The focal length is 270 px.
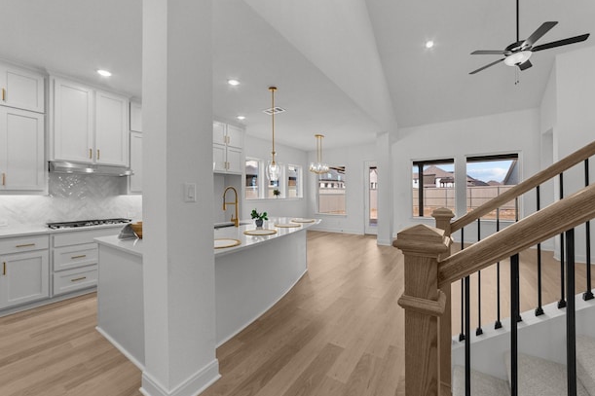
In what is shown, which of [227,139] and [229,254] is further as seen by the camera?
[227,139]

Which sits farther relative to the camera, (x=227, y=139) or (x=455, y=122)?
(x=455, y=122)

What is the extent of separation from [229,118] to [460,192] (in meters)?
5.32

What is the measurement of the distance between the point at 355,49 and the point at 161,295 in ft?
13.4

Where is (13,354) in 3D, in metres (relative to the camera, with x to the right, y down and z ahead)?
(-2.14, 1.18, 2.02)

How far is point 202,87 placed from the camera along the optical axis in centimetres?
167

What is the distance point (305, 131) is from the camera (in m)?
5.97

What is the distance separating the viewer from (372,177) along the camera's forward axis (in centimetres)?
793

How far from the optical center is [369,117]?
4.88m

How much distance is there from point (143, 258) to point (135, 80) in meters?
2.67

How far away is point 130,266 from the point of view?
6.42 feet

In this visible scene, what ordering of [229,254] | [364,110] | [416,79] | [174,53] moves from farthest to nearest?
1. [416,79]
2. [364,110]
3. [229,254]
4. [174,53]

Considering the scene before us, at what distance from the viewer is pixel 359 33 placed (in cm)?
414

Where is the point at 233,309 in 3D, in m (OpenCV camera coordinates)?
(-0.55, 0.96, 2.30)

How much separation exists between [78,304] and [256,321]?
2072mm

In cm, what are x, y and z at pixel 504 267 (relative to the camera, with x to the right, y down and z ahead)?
(334, 111, 435)

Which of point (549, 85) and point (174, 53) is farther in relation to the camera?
point (549, 85)

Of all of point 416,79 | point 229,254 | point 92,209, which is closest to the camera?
point 229,254

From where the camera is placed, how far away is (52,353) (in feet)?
6.64

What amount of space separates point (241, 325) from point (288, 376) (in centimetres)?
74

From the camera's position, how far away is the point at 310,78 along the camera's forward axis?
10.6 ft

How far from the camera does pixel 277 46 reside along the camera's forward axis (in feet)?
8.43

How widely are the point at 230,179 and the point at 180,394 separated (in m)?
4.25
